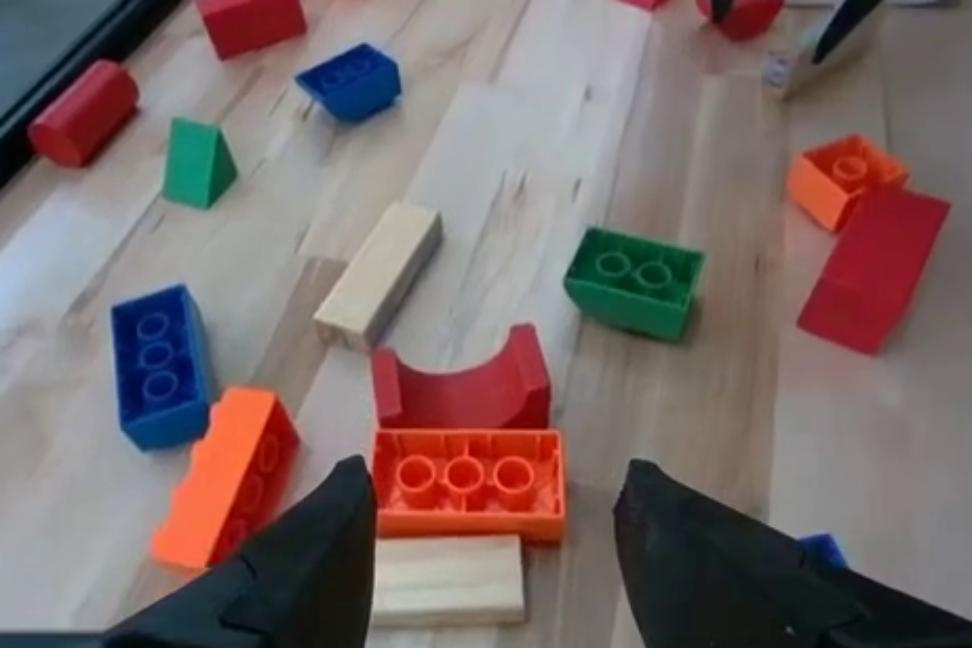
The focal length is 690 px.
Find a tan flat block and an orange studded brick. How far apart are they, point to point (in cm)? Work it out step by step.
Tan flat block: at (445, 579), depth ≈ 21.0 cm
Orange studded brick: at (467, 480), depth ≈ 22.9 cm
Gap in the image plane ≈ 2.9 cm
Depth gap = 22.9 - 21.0 = 1.9 cm
Total distance = √(gap in the image plane² + depth gap²) = √(2.9² + 1.9²) = 3.5 cm
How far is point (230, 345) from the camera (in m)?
0.29
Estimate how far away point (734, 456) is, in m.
0.24
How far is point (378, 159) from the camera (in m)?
0.36
